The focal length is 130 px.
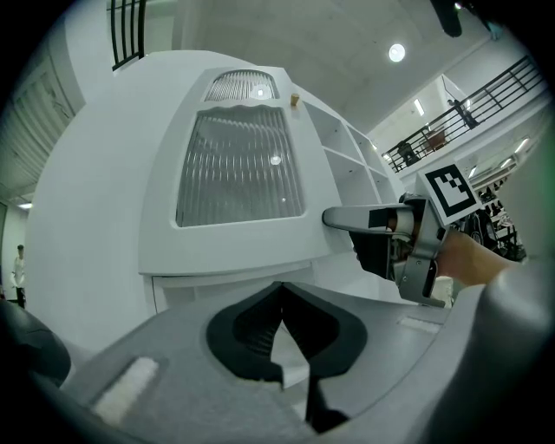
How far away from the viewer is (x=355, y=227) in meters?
0.141

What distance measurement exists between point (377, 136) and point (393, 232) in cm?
630.7

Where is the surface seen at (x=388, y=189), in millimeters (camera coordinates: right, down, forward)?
(629, -176, 615)

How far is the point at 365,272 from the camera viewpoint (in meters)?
0.651

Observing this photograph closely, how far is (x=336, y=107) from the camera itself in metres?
3.439

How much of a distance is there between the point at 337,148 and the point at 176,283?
805 mm

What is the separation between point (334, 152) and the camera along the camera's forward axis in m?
0.407

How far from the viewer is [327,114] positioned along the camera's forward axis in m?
0.527

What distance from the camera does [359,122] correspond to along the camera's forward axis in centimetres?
371.8

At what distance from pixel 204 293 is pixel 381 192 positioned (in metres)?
0.967

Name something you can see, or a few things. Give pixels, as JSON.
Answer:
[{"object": "door", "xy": [238, 168]}]

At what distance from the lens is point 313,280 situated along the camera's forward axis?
238mm

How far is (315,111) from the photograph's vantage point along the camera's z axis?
0.511 metres

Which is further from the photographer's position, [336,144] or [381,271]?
[336,144]

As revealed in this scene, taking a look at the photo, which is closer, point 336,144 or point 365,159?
point 336,144

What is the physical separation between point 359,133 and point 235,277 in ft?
3.100

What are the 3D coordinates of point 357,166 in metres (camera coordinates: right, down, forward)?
(0.340, -0.232, 0.490)

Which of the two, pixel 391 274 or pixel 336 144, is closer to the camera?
pixel 391 274
